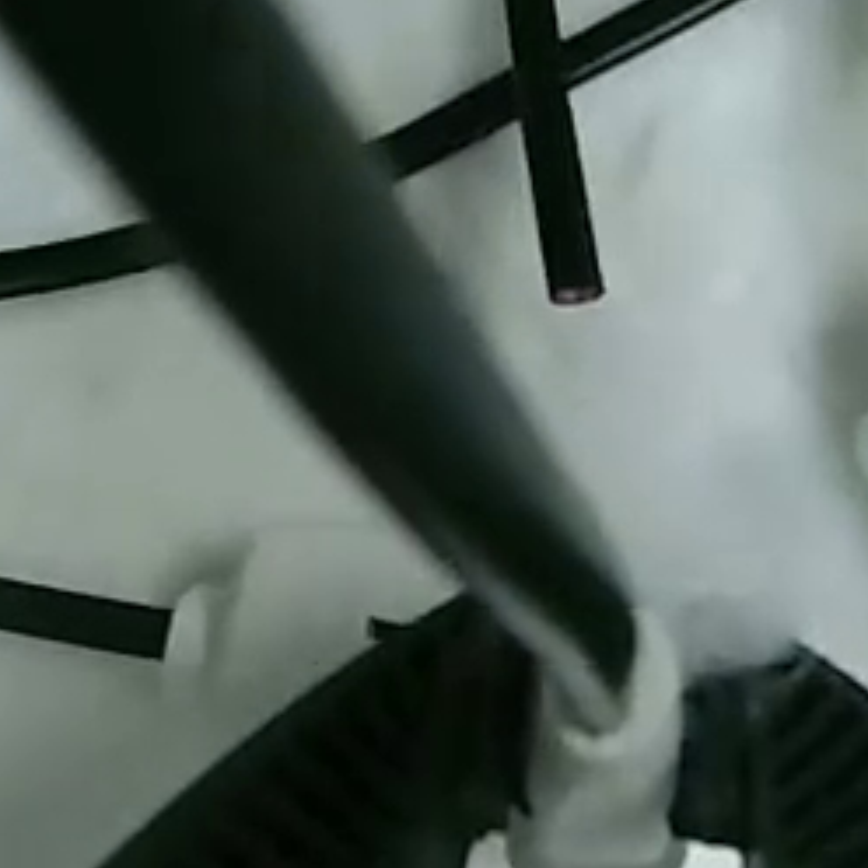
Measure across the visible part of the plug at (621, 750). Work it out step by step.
Real size ≈ 1.1 cm
Edges: (530, 750), (677, 750)
Size in the image = 677 - 530 = 147 px
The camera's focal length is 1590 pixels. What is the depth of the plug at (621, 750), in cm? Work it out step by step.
Distance from the camera = focal length * real size / size in the image = 1590 * 1.1 / 147 = 11.9 cm
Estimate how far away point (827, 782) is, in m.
0.11
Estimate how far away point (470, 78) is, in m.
0.18
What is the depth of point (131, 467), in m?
0.18
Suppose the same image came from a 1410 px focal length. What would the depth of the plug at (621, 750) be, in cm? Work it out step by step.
Distance from the camera = focal length * real size / size in the image = 1410 * 1.1 / 147 = 10.6 cm
